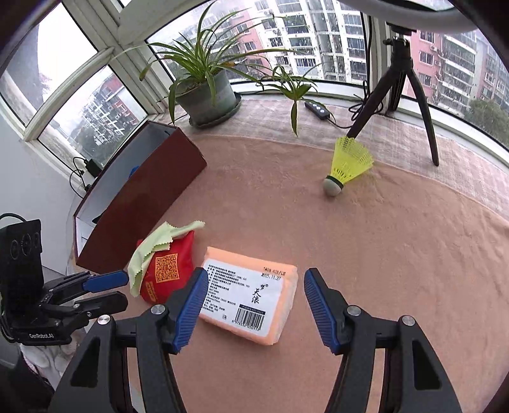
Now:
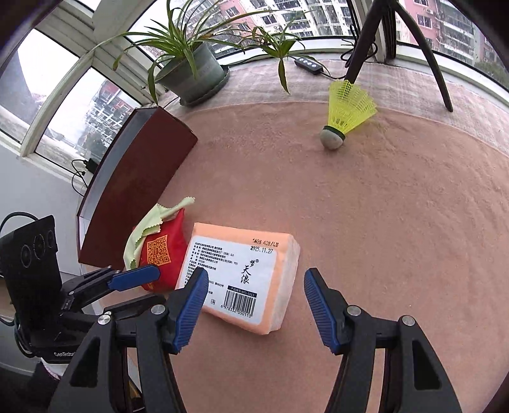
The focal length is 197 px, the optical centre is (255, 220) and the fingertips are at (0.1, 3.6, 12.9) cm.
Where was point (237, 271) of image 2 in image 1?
[249, 293]
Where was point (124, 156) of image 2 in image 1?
[138, 170]
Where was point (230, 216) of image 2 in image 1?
[240, 245]
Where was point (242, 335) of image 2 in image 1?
[247, 346]
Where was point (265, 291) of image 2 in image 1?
[272, 310]
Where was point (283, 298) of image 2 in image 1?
[286, 316]
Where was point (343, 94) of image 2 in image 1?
[347, 147]
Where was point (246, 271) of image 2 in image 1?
[257, 293]
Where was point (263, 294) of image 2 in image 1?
[270, 312]
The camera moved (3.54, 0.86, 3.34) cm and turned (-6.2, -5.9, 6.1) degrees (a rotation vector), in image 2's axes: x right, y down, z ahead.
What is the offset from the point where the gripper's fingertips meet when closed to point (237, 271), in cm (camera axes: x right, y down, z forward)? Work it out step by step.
In image 1: (249, 293)
Lens distortion: small
Corrected for the turn = (249, 293) rotated by (6.2, 5.9, -6.1) degrees = (276, 269)
Disparity in x = 276 - 237 = 39 px
Pixels from centre = 276 - 255 = 21 px
Depth = (focal length * move right - pixels from centre * move ahead) / disparity = (197 * 3.54 - 21 * 3.34) / 39 = (697.38 - 70.14) / 39 = 627.24 / 39 = 16.1 cm
Right of the camera = (x - centre x) * depth / focal length = (237 - 255) * 16.1 / 197 = -1.5 cm
Down from the camera = (y - centre y) * depth / focal length = (271 - 220) * 16.1 / 197 = 4.2 cm
From the fingertips = (right, down, depth) - fingertips = (-1.5, 4.2, 16.1) - (0.1, 3.6, 12.9) = (-1.6, 0.6, 3.2) cm
Between the fingers? no
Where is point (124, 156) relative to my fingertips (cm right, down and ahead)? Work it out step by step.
In image 1: (138, 170)
Lens distortion: too large to triangulate
Depth by eye ≈ 24.3 cm
Right of the camera ≈ -20.2 cm
Down from the camera ≈ -10.0 cm
From the fingertips = (right, down, depth) - fingertips = (-20.2, -10.0, 24.3) - (0.1, 3.6, 12.9) = (-20.3, -13.6, 11.4) cm
Between the fingers? no
